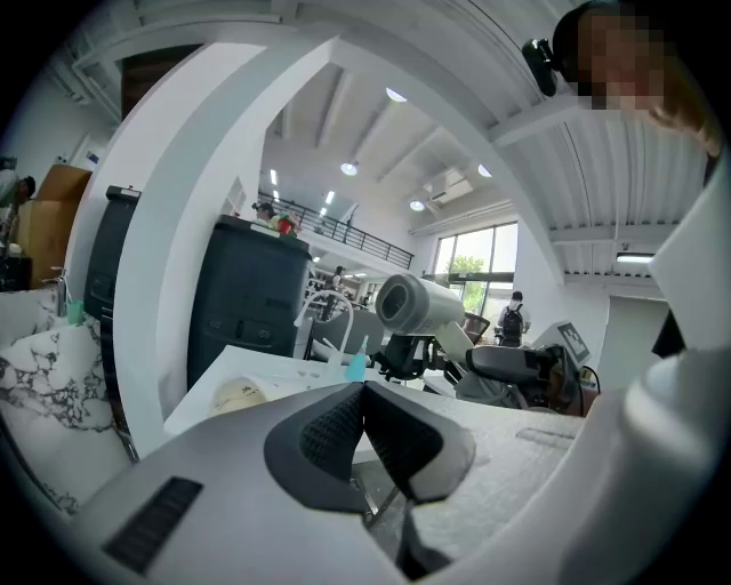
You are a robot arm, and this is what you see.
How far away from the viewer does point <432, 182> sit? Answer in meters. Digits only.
5.047

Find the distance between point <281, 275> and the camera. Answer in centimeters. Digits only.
78.0

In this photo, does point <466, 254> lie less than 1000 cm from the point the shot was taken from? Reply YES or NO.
YES

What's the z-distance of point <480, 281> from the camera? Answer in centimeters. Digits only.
498.4

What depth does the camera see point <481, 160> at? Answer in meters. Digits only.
1.224

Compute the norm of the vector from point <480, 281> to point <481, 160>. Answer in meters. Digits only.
4.677

